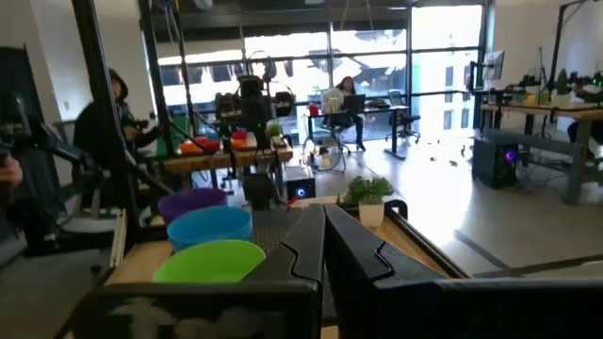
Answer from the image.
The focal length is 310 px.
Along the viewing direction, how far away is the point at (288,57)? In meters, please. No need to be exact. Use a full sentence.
The estimated depth of the point at (288,57) from the camera is 4.52 m.

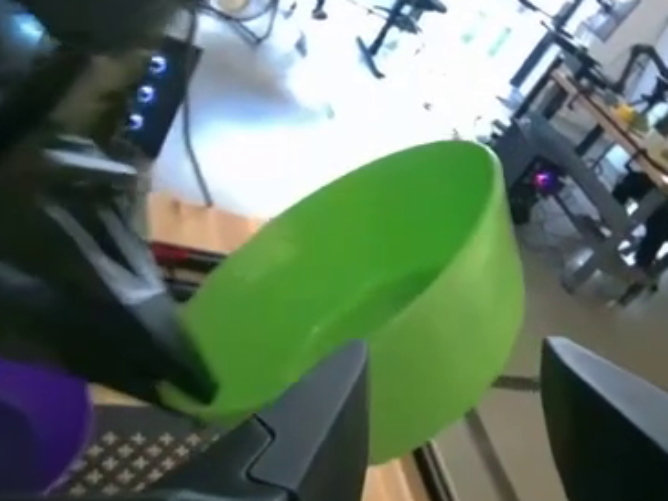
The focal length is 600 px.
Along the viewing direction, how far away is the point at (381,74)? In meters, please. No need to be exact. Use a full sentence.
The estimated depth of the point at (381,74) from the camera is 4.76 m.

